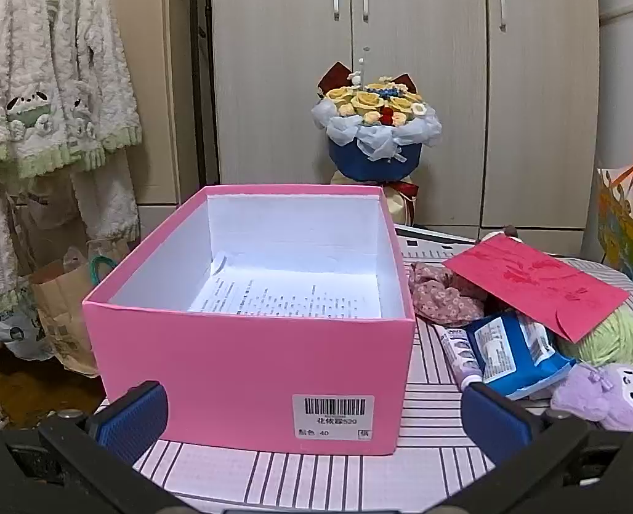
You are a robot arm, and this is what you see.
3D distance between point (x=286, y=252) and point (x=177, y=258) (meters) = 0.142
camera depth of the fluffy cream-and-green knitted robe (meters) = 0.861
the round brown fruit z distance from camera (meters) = not in this picture
